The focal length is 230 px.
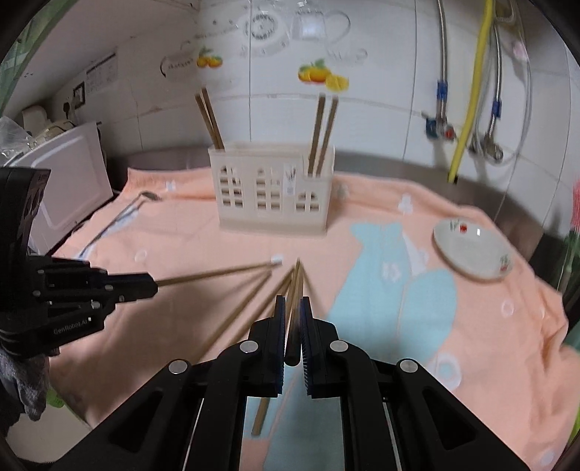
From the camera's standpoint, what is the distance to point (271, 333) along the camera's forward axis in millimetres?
85

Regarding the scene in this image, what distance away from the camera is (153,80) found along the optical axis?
39.0cm

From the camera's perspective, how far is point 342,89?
1.214 feet

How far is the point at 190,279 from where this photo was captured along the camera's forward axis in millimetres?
289

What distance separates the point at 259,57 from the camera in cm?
35.2

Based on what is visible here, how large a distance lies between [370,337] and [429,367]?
0.082m

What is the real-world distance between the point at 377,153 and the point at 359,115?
0.296 feet

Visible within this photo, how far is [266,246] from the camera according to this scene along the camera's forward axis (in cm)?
36.1

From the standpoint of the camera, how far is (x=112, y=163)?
0.514 meters

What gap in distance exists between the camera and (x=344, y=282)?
0.982ft

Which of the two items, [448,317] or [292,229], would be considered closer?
[448,317]

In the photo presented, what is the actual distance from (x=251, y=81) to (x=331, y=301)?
17.07 inches

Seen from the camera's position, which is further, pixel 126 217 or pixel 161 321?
pixel 126 217

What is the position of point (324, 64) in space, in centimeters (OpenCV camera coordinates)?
(6.6, -33.1, 34.5)

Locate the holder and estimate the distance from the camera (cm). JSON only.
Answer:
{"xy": [275, 190], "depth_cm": 34.2}

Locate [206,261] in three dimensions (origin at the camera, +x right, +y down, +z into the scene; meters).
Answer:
(-0.125, 0.039, 0.322)

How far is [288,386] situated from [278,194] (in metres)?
0.263
